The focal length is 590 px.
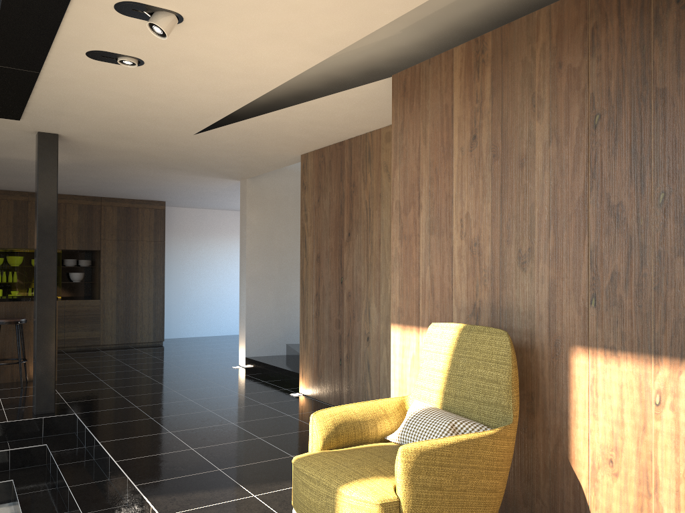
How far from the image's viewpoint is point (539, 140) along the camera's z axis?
9.73 feet

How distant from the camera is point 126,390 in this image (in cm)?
679

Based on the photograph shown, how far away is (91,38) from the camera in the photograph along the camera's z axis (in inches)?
133

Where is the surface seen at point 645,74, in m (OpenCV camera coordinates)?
(1.28, -0.81, 2.51)

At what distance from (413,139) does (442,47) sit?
988 millimetres

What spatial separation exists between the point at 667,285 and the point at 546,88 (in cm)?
113

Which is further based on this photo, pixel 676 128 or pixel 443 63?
pixel 443 63

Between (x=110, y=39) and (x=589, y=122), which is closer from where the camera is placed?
(x=589, y=122)

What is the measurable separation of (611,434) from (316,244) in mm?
4166

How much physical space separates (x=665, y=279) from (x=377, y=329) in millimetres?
3222

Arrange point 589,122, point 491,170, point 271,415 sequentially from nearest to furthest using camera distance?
1. point 589,122
2. point 491,170
3. point 271,415

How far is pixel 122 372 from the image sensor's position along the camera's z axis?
315 inches

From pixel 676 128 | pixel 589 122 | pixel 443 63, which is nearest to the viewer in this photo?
pixel 676 128

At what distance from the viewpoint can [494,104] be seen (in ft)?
10.6

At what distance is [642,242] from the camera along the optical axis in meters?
2.51

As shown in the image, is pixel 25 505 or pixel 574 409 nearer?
pixel 574 409

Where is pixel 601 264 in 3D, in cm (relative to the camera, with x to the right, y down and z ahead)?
(117, 0, 267)

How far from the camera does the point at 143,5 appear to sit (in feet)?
9.71

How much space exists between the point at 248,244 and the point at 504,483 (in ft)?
20.6

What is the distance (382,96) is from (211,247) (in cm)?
874

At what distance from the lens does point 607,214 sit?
8.70ft

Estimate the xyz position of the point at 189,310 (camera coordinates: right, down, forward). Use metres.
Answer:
(-3.17, 0.96, 12.32)

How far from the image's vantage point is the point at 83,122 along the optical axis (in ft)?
17.4
